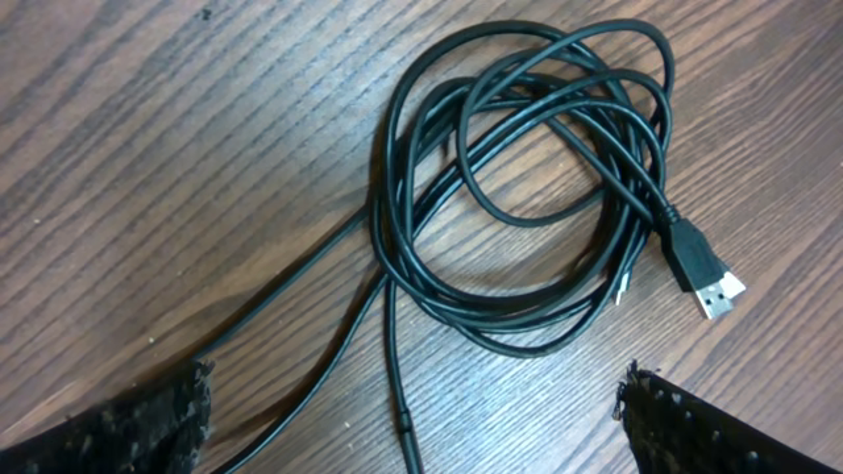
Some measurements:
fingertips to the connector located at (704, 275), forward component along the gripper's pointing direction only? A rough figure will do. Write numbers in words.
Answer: eight centimetres
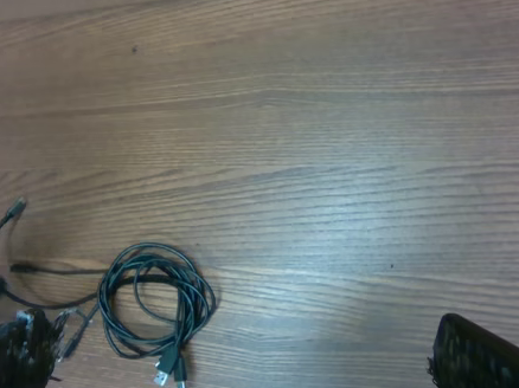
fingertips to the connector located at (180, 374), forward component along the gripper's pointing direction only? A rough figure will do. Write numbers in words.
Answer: twenty-two centimetres
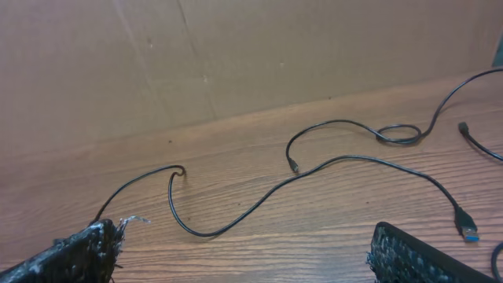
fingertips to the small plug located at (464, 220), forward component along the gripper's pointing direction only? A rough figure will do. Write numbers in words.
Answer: sixteen centimetres
